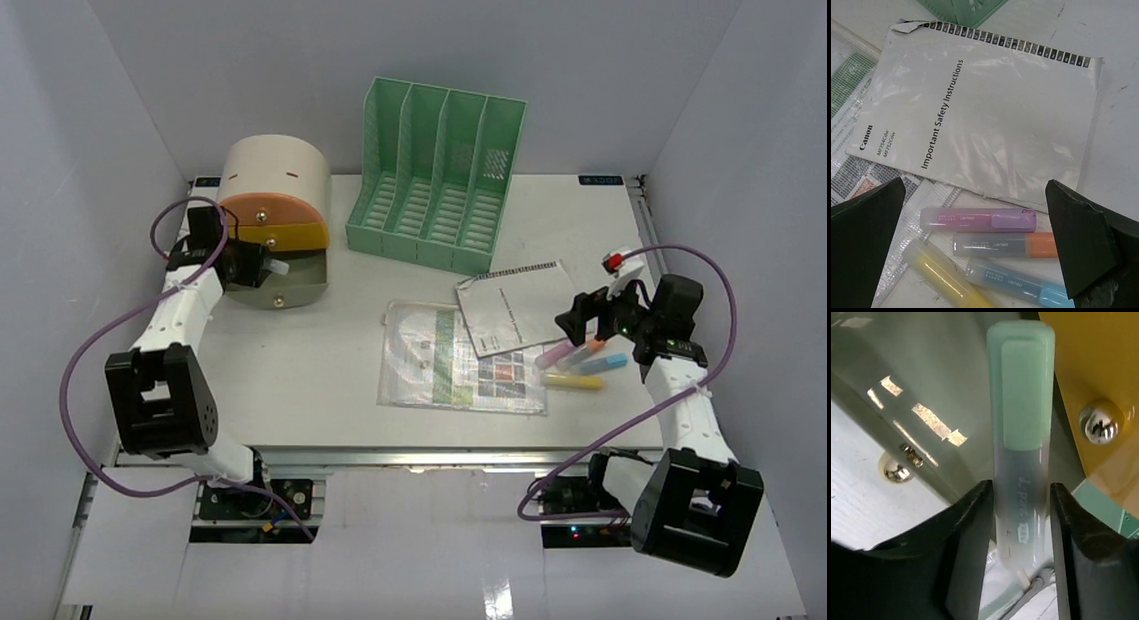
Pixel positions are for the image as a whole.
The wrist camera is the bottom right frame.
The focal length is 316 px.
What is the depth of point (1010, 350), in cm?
10.6
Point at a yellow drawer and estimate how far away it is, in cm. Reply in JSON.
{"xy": [1126, 359], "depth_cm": 12.6}
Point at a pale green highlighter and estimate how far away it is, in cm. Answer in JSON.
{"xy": [1019, 407], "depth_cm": 11.5}
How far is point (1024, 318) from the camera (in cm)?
22.7
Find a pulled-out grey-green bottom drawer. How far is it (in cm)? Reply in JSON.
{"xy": [886, 351], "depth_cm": 19.7}
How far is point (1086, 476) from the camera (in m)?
0.256
